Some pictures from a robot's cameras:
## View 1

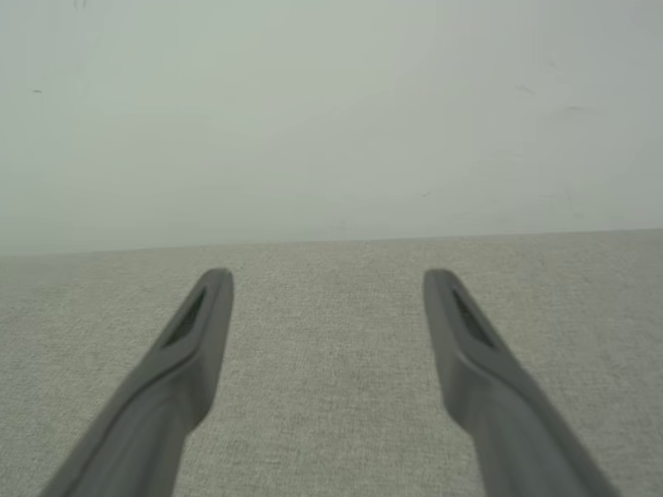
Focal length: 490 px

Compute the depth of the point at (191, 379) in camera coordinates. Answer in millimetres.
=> Roughly 79 millimetres.
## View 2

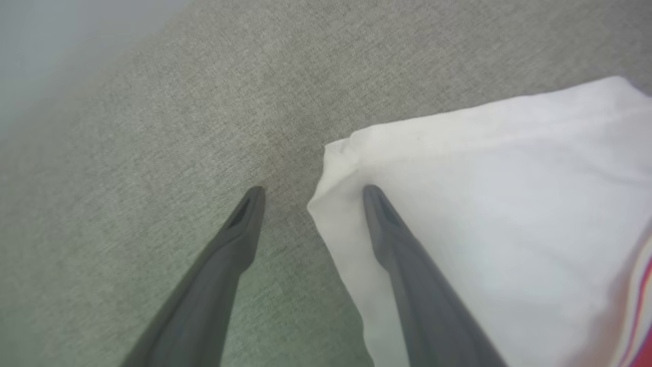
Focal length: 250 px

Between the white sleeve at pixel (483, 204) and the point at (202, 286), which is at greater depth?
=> The white sleeve at pixel (483, 204).
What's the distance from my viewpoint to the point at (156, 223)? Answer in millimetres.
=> Roughly 110 millimetres.
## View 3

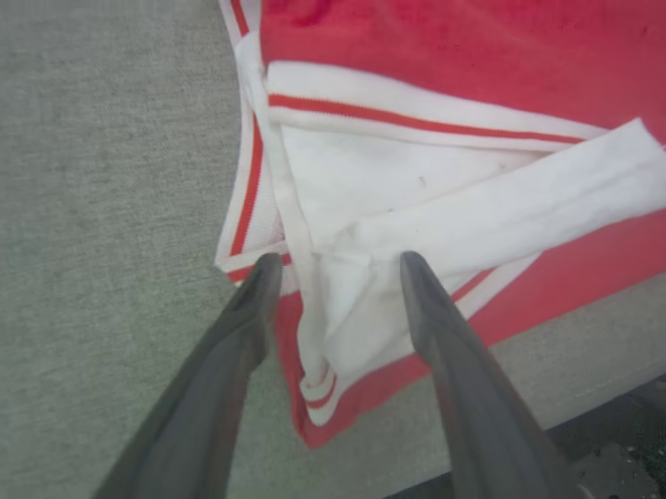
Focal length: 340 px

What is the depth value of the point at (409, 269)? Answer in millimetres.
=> Roughly 95 millimetres.
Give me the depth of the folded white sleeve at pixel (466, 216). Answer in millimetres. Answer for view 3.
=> Roughly 120 millimetres.
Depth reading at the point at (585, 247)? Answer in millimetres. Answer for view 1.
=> Roughly 399 millimetres.
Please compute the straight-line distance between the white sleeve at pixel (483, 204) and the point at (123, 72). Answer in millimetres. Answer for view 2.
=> Roughly 185 millimetres.
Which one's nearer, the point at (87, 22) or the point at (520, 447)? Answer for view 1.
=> The point at (520, 447).
